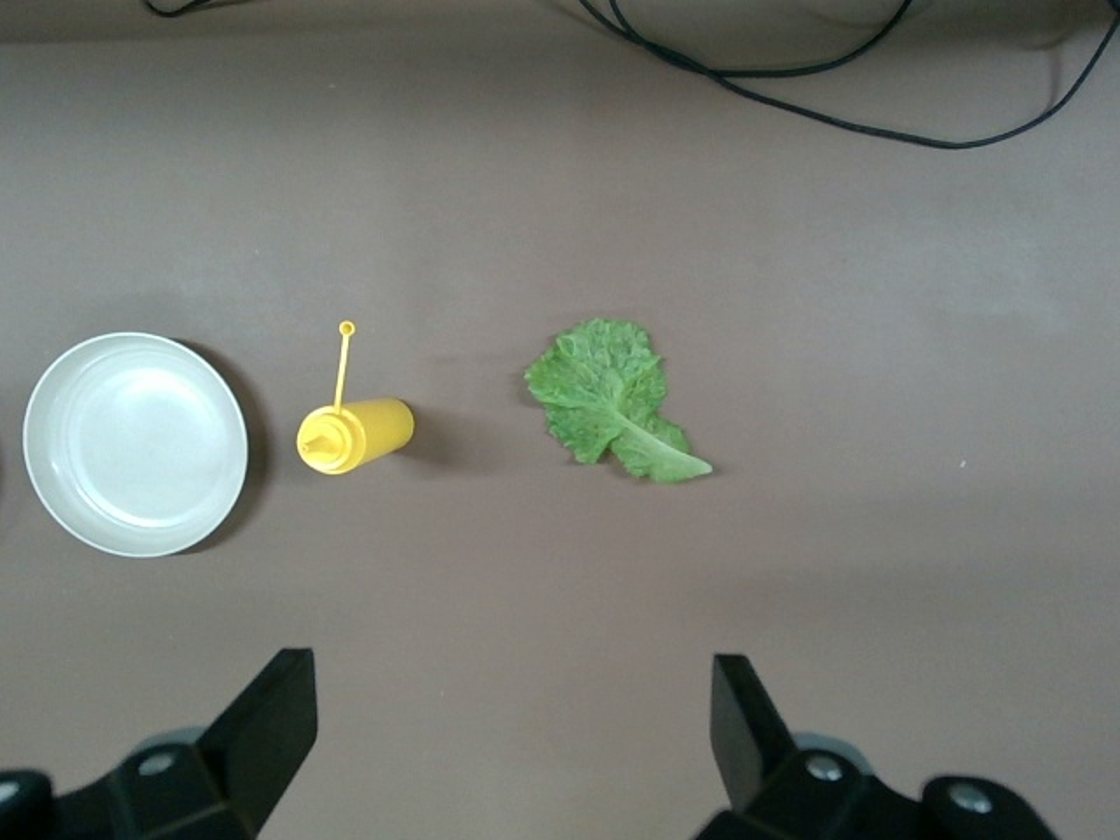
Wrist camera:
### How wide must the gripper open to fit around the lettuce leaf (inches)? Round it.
about 4 inches

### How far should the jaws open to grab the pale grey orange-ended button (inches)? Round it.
not in view

